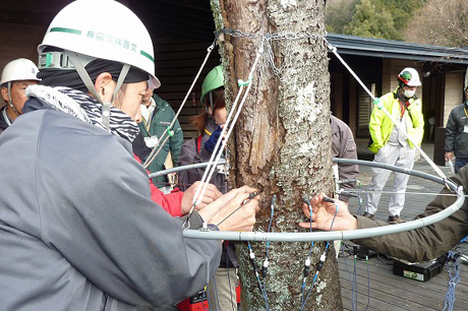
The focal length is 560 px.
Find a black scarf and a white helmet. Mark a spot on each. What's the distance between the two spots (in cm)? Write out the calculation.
Black scarf: pixel (84, 109), depth: about 122.3 cm
White helmet: pixel (98, 37), depth: about 125.5 cm
Gap in the image plane: about 16.8 cm
Depth gap = 125.5 - 122.3 = 3.2 cm
Total distance = sqrt(gap in the image plane^2 + depth gap^2) = sqrt(16.8^2 + 3.2^2) = 17.1 cm
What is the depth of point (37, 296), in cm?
107.5
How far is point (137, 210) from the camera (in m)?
1.10
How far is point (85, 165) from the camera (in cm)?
107.4
